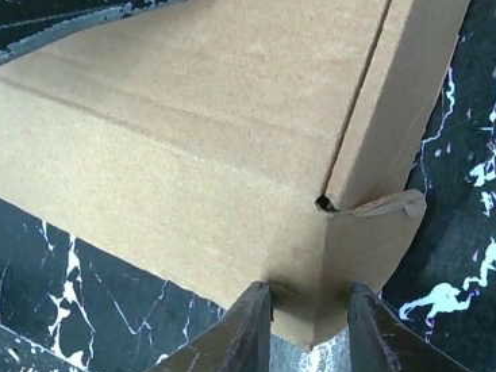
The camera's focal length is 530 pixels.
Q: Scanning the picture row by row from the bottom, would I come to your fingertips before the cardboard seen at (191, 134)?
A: yes
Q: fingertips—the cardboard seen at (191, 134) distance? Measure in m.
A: 0.056 meters
